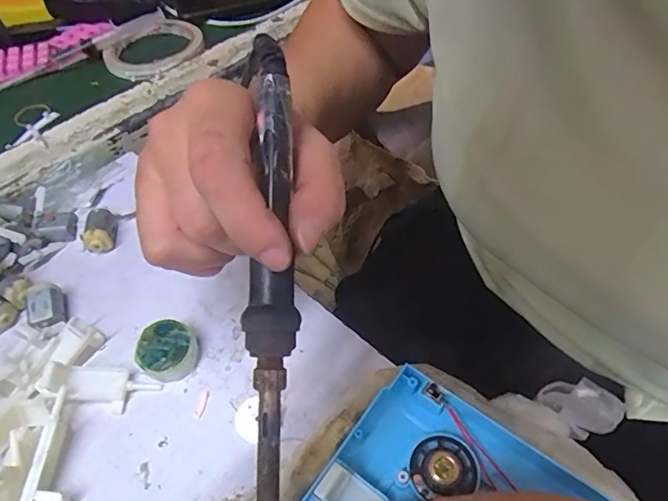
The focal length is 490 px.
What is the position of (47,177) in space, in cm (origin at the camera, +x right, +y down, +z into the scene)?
(-21.8, -5.6, 37.4)

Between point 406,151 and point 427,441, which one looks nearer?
point 427,441

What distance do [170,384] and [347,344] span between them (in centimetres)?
10.4

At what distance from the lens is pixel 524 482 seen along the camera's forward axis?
214 mm

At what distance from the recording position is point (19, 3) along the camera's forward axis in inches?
20.27

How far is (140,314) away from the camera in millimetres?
311

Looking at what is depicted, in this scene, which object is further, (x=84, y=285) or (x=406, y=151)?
(x=406, y=151)

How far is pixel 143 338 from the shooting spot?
0.925 feet

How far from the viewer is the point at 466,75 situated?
0.249 m

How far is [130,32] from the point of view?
0.492 meters

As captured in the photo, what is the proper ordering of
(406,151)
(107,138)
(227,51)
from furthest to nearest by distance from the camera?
(406,151) > (227,51) > (107,138)

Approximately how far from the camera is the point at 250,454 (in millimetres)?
256

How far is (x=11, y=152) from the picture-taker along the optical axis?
1.264ft

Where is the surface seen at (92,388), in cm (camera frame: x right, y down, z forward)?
(-13.5, 7.7, 27.4)

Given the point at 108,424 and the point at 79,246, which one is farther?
the point at 79,246

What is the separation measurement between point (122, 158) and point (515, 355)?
1.113 feet

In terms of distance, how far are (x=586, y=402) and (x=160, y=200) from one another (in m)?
0.210

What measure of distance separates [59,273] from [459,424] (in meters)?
0.274

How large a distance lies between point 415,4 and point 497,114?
101mm

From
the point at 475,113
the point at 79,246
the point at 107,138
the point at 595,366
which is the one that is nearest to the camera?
the point at 475,113

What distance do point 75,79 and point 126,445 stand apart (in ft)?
1.221

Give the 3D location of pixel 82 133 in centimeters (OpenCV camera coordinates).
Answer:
(-20.4, -9.5, 39.8)

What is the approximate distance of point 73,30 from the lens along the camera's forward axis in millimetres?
510
